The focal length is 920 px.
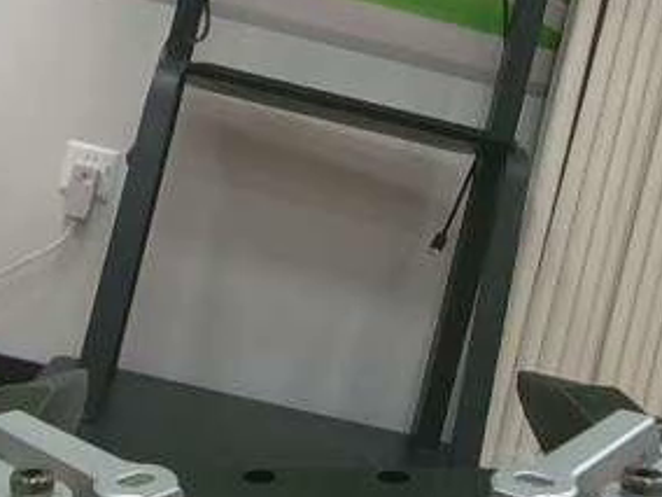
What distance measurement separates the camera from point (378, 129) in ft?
4.600

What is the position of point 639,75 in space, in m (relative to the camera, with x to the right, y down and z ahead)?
(0.478, -0.270, 1.436)

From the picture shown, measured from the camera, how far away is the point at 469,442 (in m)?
1.262

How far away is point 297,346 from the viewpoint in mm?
1549

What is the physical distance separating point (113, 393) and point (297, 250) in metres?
0.385

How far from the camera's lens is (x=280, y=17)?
4.834 ft

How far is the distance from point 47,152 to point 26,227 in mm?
127

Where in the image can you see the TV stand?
(294, 82)

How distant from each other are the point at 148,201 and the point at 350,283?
44.2 centimetres

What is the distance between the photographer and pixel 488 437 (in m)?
1.485

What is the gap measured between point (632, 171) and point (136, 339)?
2.746 ft

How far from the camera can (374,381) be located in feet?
5.171

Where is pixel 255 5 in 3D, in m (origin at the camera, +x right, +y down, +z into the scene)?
(-0.125, -0.398, 1.465)

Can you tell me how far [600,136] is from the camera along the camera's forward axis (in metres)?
1.438

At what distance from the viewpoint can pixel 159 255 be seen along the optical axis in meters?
1.482
